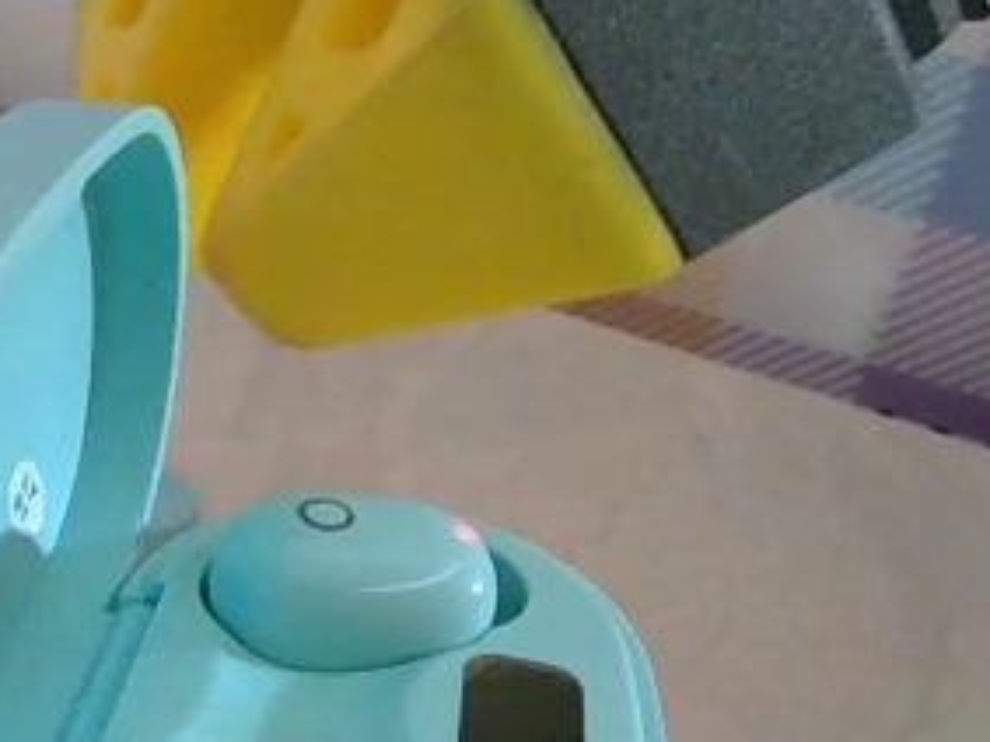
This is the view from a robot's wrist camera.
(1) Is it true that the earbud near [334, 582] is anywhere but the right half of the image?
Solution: yes
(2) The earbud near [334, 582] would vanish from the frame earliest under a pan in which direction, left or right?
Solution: right
